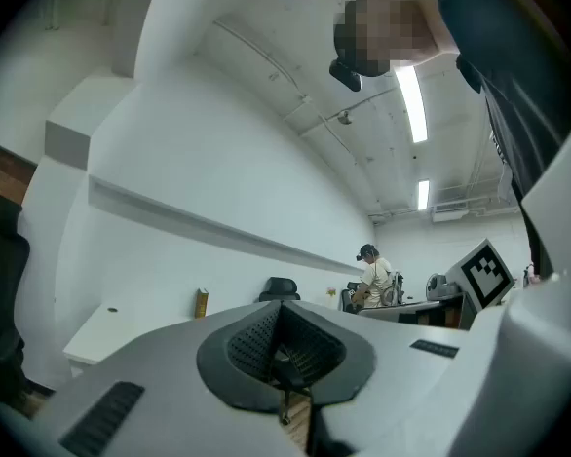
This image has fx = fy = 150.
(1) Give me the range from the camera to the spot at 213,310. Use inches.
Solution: I'd estimate 39.1 inches.
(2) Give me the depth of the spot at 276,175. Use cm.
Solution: It's about 145.4 centimeters away.
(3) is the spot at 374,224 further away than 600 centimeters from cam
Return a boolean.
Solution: false
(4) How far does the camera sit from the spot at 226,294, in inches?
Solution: It's roughly 43.0 inches from the lens.
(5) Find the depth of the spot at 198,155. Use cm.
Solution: Approximately 90.1 centimeters.
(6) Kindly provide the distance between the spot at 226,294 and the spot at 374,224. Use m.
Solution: Around 4.749 meters, point to point.
